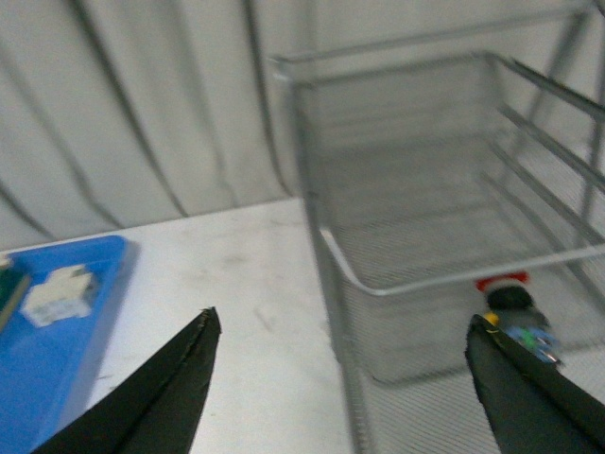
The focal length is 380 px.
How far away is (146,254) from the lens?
1.821 feet

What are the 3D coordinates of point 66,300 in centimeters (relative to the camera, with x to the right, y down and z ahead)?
(-28.9, 8.3, 45.8)

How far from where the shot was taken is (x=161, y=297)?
19.15 inches

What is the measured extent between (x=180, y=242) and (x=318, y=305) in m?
0.248

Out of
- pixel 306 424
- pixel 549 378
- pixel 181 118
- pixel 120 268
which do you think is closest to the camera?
pixel 549 378

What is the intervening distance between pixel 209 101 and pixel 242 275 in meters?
0.224

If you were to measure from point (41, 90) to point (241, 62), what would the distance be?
0.775 feet

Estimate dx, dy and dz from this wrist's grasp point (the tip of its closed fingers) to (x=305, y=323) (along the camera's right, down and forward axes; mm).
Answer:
(-5, 81, 321)

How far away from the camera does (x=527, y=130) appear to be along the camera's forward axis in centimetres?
42.9

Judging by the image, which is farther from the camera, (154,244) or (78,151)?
(154,244)

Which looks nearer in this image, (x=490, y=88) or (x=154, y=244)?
(x=490, y=88)

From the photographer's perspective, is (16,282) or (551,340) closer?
(551,340)

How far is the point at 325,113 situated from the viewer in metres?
0.497

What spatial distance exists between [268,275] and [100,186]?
0.278 m

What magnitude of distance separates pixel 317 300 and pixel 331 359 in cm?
8.1

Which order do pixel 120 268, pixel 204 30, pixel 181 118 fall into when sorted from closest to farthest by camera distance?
pixel 204 30, pixel 181 118, pixel 120 268

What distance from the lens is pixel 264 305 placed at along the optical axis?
452 millimetres

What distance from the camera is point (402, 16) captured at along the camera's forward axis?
1.390ft

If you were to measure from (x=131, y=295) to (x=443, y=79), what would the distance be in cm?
48.9

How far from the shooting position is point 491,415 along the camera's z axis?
0.087 meters

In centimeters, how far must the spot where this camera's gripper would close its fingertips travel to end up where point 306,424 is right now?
28.1

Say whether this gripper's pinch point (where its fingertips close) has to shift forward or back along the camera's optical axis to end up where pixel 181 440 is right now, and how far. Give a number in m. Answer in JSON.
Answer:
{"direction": "back", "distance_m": 0.021}

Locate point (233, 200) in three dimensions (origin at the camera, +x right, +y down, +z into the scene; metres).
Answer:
(-0.106, -0.050, 0.587)

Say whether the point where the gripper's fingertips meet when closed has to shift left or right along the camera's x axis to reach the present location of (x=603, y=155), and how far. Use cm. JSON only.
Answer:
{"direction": "right", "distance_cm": 26.6}

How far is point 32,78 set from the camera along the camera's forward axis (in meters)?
0.426

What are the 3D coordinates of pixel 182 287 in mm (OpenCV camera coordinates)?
(-157, 72, 496)

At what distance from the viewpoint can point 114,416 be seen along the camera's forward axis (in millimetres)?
64
